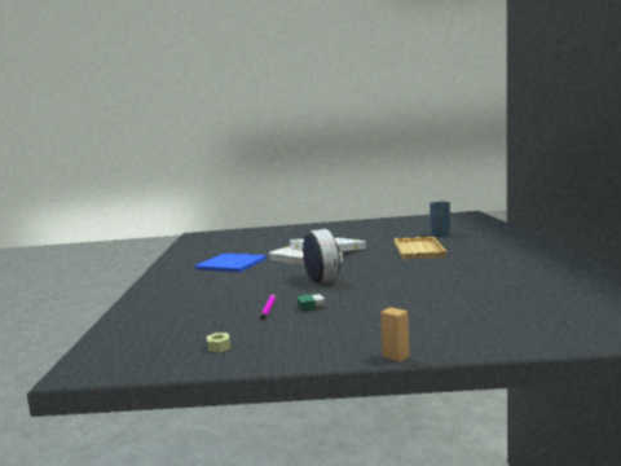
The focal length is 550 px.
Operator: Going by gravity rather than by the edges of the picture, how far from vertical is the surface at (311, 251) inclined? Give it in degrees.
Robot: 1
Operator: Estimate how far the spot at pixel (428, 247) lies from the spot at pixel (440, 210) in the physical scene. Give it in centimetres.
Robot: 12.1
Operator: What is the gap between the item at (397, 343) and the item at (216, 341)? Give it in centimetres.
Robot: 18.0
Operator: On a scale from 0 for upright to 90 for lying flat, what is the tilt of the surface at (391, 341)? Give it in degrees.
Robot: 0
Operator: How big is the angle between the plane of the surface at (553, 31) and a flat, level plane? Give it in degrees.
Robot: 90
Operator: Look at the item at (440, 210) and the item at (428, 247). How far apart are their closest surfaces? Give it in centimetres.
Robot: 4.3
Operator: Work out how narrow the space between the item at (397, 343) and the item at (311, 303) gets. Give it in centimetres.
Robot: 17.4
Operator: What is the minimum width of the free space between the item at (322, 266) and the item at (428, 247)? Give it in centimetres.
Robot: 16.4
